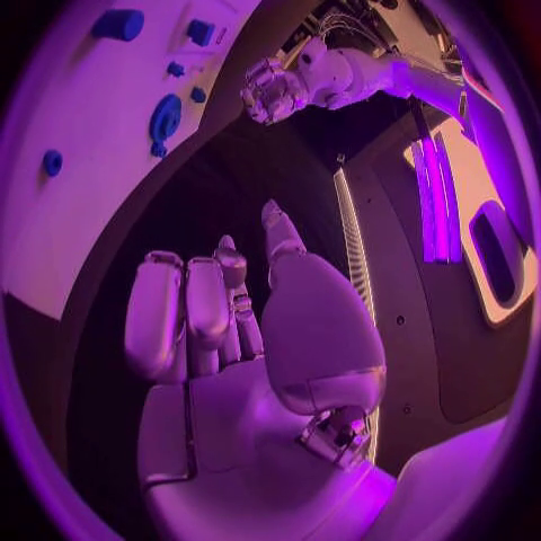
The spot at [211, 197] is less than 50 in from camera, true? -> yes
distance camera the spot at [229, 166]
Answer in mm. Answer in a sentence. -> In camera coordinates, the spot at [229, 166] has a depth of 897 mm.
